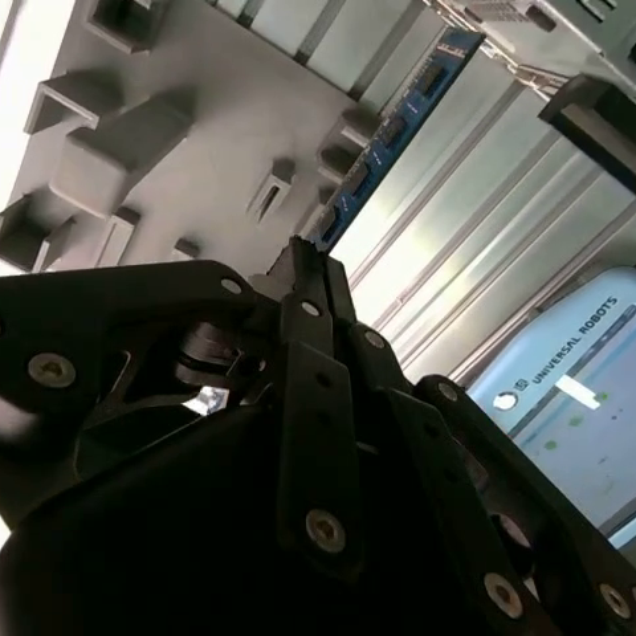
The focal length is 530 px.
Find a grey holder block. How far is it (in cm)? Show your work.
Pixel: (86, 96)
Edge pixels: (32, 104), (121, 96)
Apparent size = √((121 − 32)² + (104 − 96)²) = 89 px
Physical size ≈ 5.5 cm
Depth = focal length × physical size / apparent size = 530 × 5.5 / 89 = 32.8 cm
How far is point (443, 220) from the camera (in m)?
0.36
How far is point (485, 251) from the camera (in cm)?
37.0
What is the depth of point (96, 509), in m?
0.06
